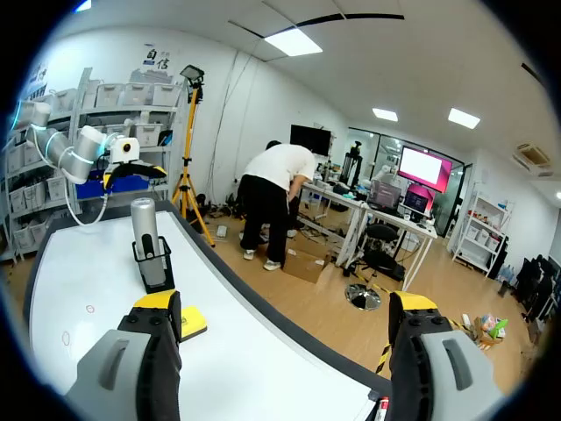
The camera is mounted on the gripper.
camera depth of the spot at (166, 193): 1825 mm.
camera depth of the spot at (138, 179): 1356 mm.
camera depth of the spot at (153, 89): 1154 mm.
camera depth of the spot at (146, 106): 1137 mm.
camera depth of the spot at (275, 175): 1329 mm.
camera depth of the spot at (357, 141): 3862 mm.
